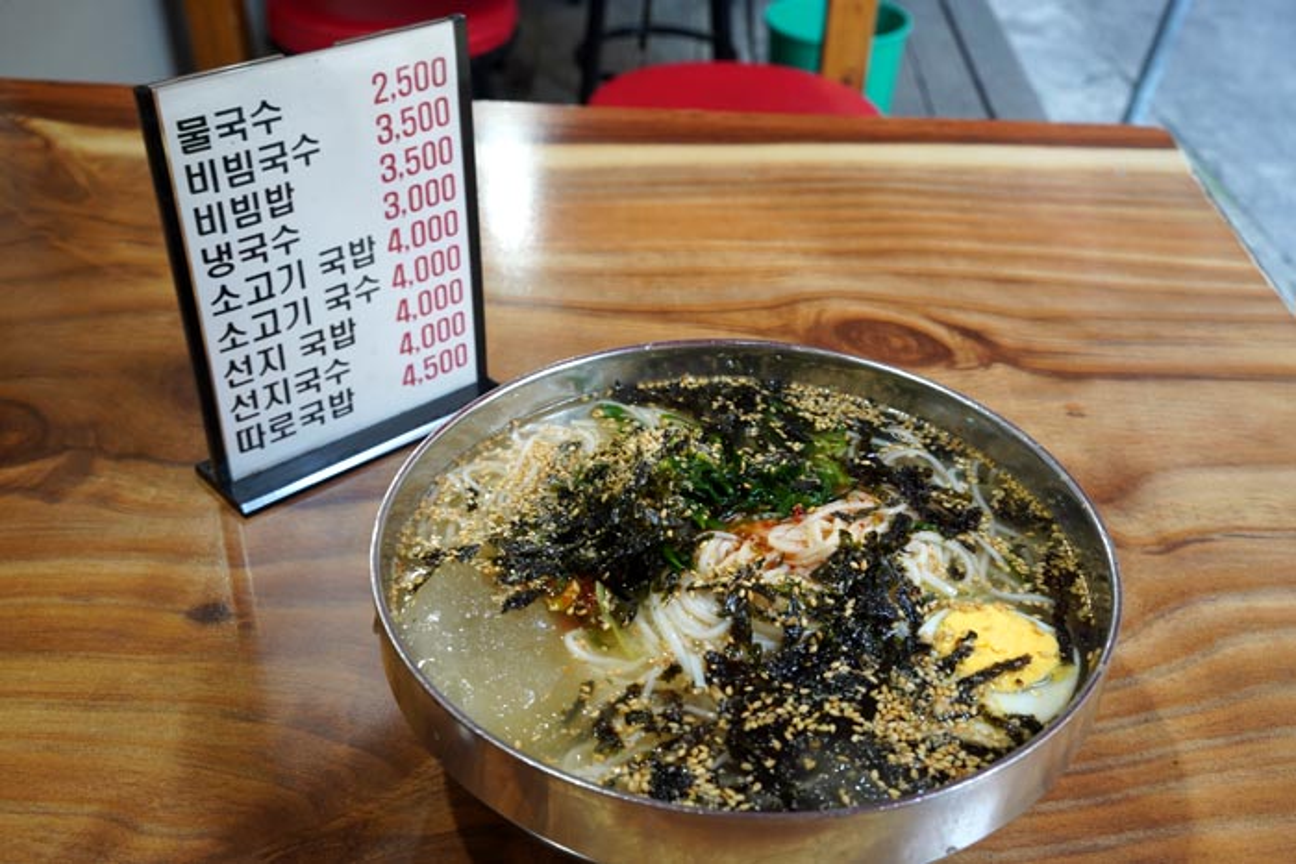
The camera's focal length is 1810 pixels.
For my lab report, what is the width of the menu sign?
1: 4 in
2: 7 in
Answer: 1
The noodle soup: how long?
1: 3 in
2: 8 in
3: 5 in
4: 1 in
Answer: 2
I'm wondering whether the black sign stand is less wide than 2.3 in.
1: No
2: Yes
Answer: 1
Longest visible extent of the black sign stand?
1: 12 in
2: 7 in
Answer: 2
